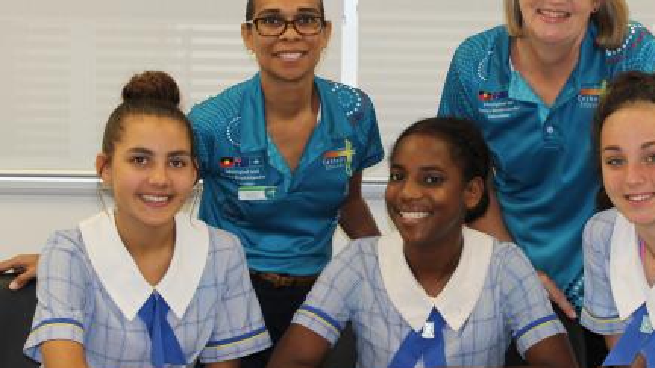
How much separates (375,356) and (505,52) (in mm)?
752

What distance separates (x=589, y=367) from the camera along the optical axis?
2.57m

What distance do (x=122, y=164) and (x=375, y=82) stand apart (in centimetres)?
125

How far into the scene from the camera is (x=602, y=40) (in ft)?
8.63

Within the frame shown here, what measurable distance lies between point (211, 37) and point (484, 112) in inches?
41.0

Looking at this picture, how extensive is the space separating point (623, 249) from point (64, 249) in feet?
3.19

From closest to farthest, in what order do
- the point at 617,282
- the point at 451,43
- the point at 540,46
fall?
the point at 617,282 → the point at 540,46 → the point at 451,43

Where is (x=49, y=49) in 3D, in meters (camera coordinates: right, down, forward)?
(-0.74, -0.36, 3.51)

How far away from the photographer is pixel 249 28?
2.68 meters

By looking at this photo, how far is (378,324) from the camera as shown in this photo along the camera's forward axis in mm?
2396

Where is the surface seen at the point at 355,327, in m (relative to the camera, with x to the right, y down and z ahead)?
(0.05, 0.27, 2.44)

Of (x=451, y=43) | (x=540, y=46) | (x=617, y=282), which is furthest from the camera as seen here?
(x=451, y=43)

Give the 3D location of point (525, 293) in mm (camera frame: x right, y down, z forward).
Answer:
(368, 203, 2367)

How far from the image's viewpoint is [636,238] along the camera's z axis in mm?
2160

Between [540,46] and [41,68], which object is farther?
[41,68]

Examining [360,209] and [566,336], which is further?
[360,209]

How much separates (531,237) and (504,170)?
16 cm

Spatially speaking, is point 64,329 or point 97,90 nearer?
point 64,329

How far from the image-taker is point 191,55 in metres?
3.50

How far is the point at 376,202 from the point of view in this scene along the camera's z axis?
3484mm

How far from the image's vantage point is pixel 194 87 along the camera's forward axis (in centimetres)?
351

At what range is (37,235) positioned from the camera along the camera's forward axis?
3553mm

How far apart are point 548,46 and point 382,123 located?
3.09 ft
